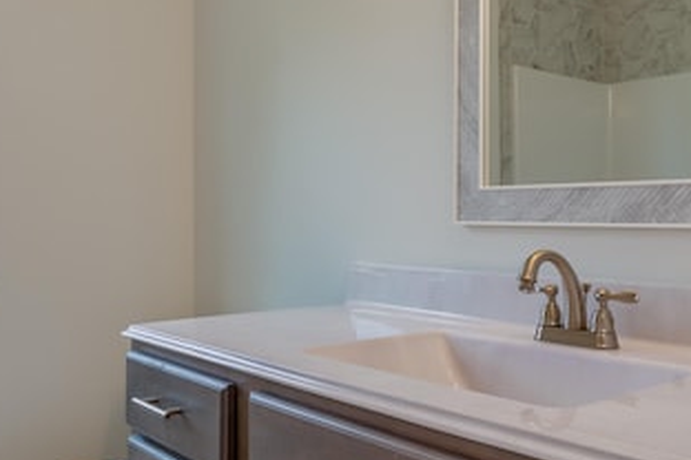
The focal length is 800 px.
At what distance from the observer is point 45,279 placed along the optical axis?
95.0 inches

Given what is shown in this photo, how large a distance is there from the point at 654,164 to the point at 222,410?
31.6 inches

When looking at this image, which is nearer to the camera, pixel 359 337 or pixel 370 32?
pixel 359 337

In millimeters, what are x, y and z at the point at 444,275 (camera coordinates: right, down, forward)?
(206, 94, 1640)

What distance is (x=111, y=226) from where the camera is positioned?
2.52 m

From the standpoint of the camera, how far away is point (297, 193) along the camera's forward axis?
217cm

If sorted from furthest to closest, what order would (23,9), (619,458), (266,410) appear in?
(23,9), (266,410), (619,458)

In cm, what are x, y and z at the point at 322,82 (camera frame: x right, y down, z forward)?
(-5, -37, 209)

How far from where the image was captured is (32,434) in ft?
7.83

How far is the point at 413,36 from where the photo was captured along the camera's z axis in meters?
1.82

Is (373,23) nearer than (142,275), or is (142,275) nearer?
(373,23)

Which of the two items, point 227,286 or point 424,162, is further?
point 227,286

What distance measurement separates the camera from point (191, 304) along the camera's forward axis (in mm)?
2666

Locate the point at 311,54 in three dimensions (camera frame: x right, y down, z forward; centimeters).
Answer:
(-8, -44, 213)

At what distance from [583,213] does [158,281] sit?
5.18 feet

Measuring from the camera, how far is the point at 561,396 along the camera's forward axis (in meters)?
1.20

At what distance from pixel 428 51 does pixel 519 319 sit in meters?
0.65

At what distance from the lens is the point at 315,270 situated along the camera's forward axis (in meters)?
2.10

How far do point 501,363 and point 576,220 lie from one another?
0.30m

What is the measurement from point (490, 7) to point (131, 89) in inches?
52.4

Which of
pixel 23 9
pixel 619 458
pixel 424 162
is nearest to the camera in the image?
pixel 619 458

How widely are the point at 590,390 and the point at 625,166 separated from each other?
1.33 ft

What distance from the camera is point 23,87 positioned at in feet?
7.85
